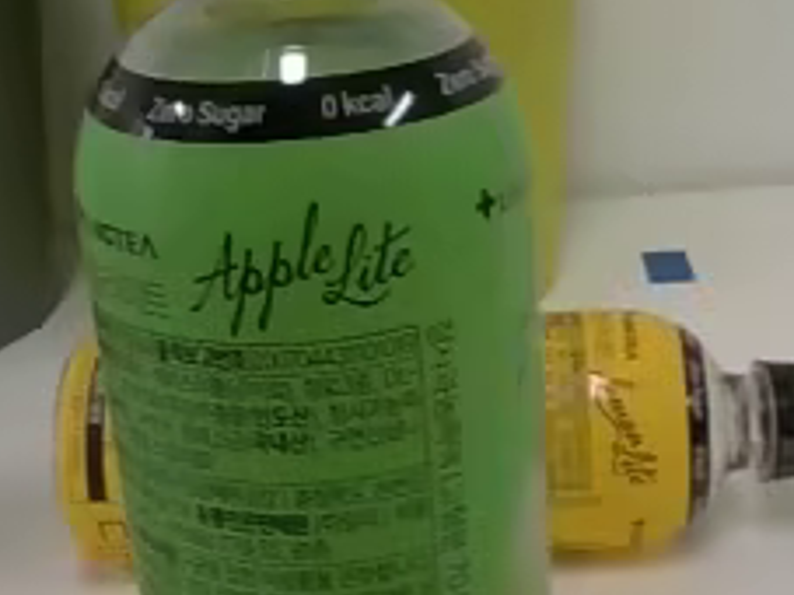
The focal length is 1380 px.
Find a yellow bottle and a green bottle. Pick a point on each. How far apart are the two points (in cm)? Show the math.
Yellow bottle: at (634, 432), depth ≈ 34.0 cm
Green bottle: at (309, 253), depth ≈ 16.4 cm
Gap in the image plane ≈ 7.7 cm
Depth gap = 34.0 − 16.4 = 17.6 cm
Total distance = √(gap in the image plane² + depth gap²) = √(7.7² + 17.6²) = 19.2 cm
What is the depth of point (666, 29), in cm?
64.8
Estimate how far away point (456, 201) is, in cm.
16.9
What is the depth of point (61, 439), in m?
0.353
